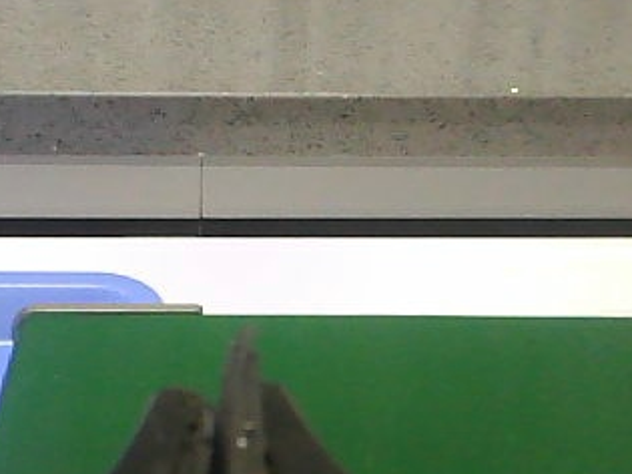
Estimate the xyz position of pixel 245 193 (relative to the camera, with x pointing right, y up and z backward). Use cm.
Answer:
(-4.3, 2.6, -59.5)

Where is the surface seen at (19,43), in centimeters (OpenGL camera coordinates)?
(-18.5, 12.1, -59.8)

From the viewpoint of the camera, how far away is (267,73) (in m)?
0.578

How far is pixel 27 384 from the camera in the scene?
1.219 ft

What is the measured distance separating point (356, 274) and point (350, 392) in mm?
200

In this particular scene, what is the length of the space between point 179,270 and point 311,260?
0.259 ft

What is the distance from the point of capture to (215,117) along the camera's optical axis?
0.558 meters

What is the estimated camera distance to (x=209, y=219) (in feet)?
1.986

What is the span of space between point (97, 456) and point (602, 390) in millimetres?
193

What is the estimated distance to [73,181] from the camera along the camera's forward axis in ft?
1.894

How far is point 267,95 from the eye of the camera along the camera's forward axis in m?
0.554

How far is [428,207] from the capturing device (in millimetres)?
613

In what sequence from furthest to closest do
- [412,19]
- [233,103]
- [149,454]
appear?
1. [412,19]
2. [233,103]
3. [149,454]

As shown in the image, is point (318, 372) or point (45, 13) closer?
point (318, 372)

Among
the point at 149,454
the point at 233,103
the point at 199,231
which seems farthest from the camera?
the point at 199,231

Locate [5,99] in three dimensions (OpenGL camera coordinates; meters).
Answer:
(-0.174, 0.077, -0.538)

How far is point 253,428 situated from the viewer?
4.10 inches

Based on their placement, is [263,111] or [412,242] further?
[412,242]

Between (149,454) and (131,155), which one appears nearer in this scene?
(149,454)

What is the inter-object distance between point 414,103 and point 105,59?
186 mm

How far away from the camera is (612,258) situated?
0.606m

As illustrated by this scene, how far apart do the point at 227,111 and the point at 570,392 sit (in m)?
0.258

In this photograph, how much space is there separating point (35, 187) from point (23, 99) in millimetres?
61
